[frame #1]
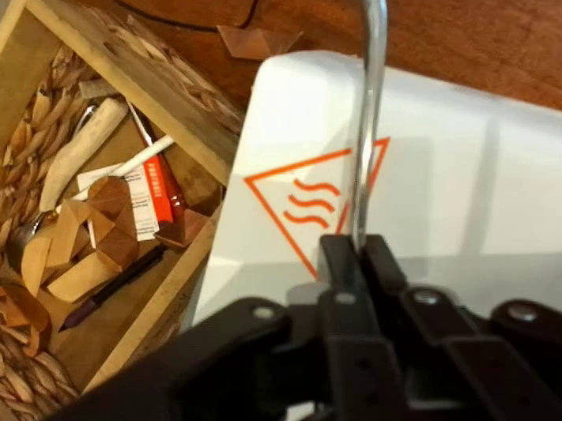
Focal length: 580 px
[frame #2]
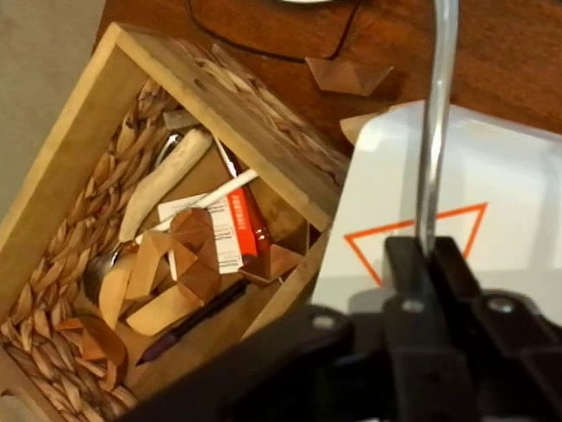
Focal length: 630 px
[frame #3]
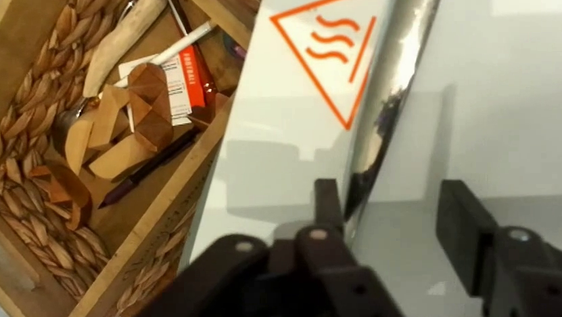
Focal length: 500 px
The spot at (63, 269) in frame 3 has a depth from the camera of 0.453 m.
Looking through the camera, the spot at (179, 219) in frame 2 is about 0.474 m away.
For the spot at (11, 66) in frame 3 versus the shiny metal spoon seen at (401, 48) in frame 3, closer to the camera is the shiny metal spoon seen at (401, 48) in frame 3.
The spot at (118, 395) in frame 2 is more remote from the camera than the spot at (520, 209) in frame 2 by 0.329 m.
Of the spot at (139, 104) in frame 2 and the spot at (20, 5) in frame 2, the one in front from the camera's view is the spot at (139, 104) in frame 2.
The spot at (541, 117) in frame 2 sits 0.391 m from the camera.
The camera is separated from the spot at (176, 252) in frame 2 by 0.484 m.
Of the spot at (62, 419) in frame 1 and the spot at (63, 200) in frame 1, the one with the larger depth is the spot at (63, 200) in frame 1.
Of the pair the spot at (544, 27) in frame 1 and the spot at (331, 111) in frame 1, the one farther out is the spot at (544, 27) in frame 1.
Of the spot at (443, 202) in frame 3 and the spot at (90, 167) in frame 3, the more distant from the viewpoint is the spot at (90, 167) in frame 3.
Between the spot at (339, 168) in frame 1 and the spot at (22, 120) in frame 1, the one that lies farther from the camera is the spot at (22, 120) in frame 1.
